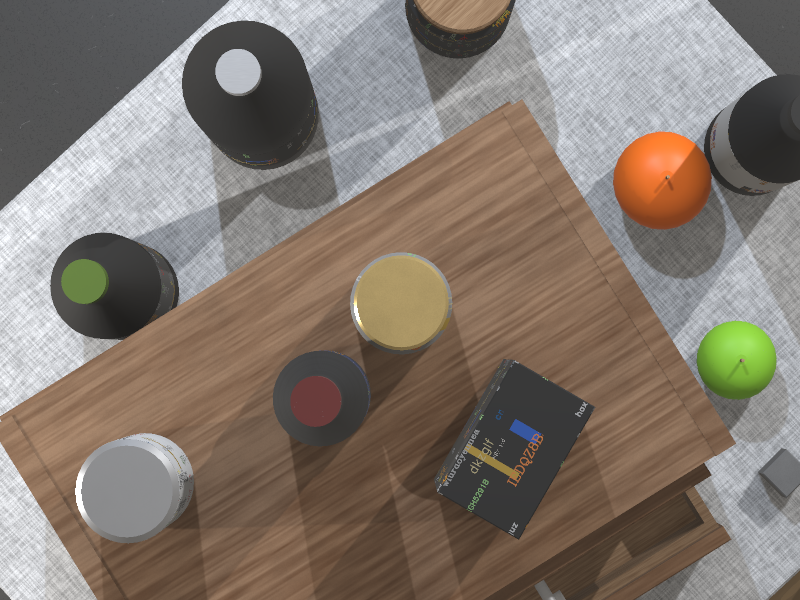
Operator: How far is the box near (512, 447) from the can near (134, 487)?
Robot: 24 centimetres
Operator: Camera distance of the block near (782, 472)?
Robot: 200 centimetres
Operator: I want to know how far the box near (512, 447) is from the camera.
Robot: 158 centimetres
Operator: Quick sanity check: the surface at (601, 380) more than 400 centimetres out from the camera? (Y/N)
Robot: N
